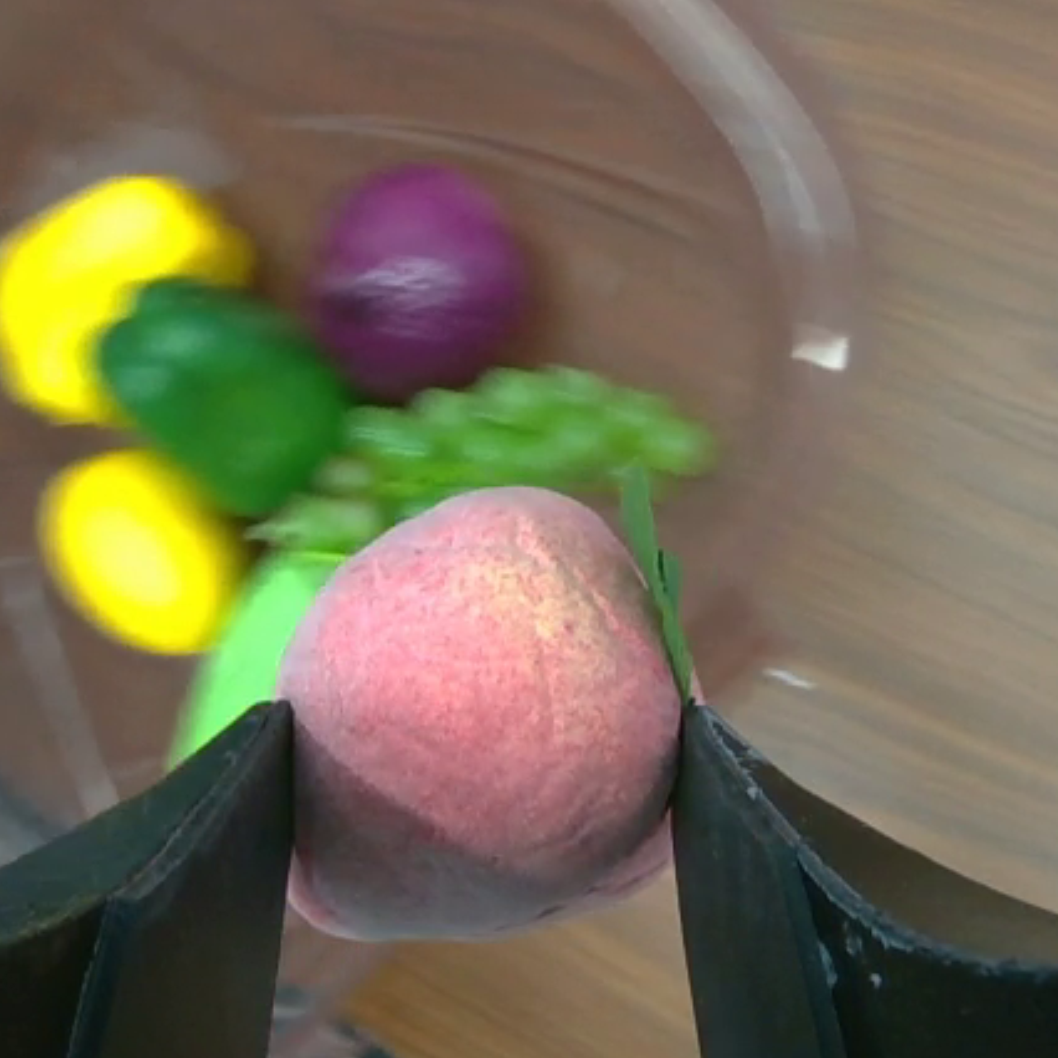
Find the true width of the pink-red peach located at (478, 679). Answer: 0.053 meters
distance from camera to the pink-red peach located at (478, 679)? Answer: 0.127 meters
